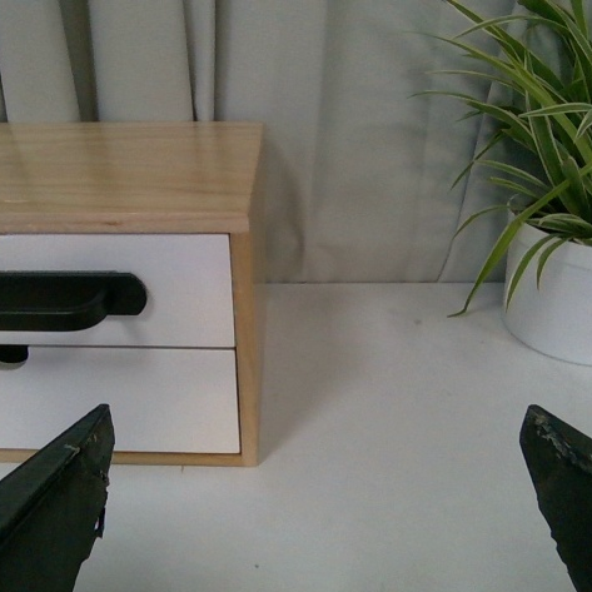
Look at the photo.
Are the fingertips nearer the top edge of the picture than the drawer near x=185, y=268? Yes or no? no
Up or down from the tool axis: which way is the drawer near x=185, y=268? down
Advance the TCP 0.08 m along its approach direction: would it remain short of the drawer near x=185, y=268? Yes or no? yes
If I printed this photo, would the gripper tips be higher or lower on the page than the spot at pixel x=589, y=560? higher
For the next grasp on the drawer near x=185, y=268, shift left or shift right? left
